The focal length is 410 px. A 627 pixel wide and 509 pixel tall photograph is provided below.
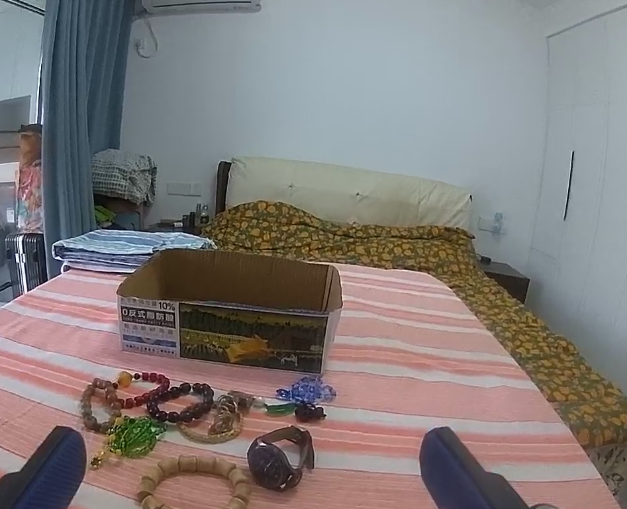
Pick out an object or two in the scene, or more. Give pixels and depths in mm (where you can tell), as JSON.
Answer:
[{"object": "cardboard box", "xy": [227, 314], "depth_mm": 481}, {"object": "watch", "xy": [282, 457], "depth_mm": 299}, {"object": "dark red bracelet", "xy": [183, 404]}, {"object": "gold bangle", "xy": [219, 425]}, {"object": "brown bead bracelet", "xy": [101, 405]}, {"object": "green bead string", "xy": [131, 438]}]

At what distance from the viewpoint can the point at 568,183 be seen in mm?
2431

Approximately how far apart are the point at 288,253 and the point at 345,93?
1.230 meters

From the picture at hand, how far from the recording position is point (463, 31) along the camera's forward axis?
2570mm

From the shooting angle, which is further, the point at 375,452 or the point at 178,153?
the point at 178,153

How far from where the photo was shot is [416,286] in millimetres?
938

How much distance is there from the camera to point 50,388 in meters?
0.376

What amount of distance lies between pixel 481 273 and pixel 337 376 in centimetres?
209.4

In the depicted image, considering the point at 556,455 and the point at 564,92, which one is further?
the point at 564,92

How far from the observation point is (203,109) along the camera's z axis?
8.885 feet

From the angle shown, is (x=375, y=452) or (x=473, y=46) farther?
(x=473, y=46)

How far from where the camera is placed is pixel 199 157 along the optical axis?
278.4 centimetres

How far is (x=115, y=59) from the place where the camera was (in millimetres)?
2439

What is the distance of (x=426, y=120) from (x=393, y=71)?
41.3 centimetres

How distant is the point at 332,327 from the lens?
507 millimetres

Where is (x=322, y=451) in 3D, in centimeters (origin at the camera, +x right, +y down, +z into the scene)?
(1.3, 18.8, 35.9)

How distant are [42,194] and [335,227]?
1.716 metres

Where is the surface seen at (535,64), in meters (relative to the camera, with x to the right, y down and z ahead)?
(1.787, -1.527, 2.610)
